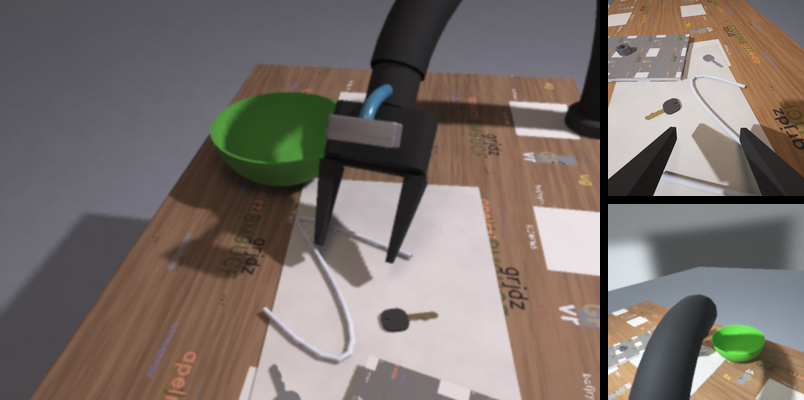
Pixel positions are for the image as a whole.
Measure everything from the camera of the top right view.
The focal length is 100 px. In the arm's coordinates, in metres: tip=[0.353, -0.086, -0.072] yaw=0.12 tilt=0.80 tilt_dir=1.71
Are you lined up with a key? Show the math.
Key: at (666, 108)
Spot straight below the gripper: (708, 137)
Gap right in the picture: about -0.068 m
Gap up in the picture: about 0.043 m
Picture right, in the arm's axes = (cos(yaw), sin(yaw)) = (cos(0.12), sin(0.12)) = (0.993, 0.120)
Picture up, in the arm's axes = (-sin(yaw), cos(yaw)) = (-0.120, 0.993)
Move = gap right * picture right + gap up * picture up = -0.068 * (0.993, 0.120) + 0.043 * (-0.120, 0.993) = (-0.073, 0.035) m
Goal = tip + move = (0.353, -0.086) + (-0.073, 0.035) = (0.280, -0.051) m
Length of the move = sqrt((-0.073)^2 + 0.035^2) = 0.081 m
Lined up (within 0.02 m)? 0.081 >= 0.02, so no
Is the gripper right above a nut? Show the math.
Nut: at (624, 50)
Spot straight below the gripper: (708, 137)
Gap right in the picture: about -0.185 m
Gap up in the picture: about 0.175 m
Picture right, in the arm's axes = (cos(yaw), sin(yaw)) = (cos(0.12), sin(0.12)) = (0.993, 0.120)
Picture up, in the arm's axes = (-sin(yaw), cos(yaw)) = (-0.120, 0.993)
Move = gap right * picture right + gap up * picture up = -0.185 * (0.993, 0.120) + 0.175 * (-0.120, 0.993) = (-0.205, 0.152) m
Goal = tip + move = (0.353, -0.086) + (-0.205, 0.152) = (0.148, 0.066) m
Length of the move = sqrt((-0.205)^2 + 0.152^2) = 0.255 m
Lined up (within 0.02 m)? 0.255 >= 0.02, so no
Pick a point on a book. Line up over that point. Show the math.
Book: at (648, 58)
Spot straight below the gripper: (708, 137)
Gap right in the picture: about -0.131 m
Gap up in the picture: about 0.163 m
Picture right, in the arm's axes = (cos(yaw), sin(yaw)) = (cos(0.12), sin(0.12)) = (0.993, 0.120)
Picture up, in the arm's axes = (-sin(yaw), cos(yaw)) = (-0.120, 0.993)
Move = gap right * picture right + gap up * picture up = -0.131 * (0.993, 0.120) + 0.163 * (-0.120, 0.993) = (-0.150, 0.146) m
Goal = tip + move = (0.353, -0.086) + (-0.150, 0.146) = (0.203, 0.060) m
Length of the move = sqrt((-0.150)^2 + 0.146^2) = 0.209 m
Lined up before moving (within 0.02 m)? 0.209 >= 0.02, so no
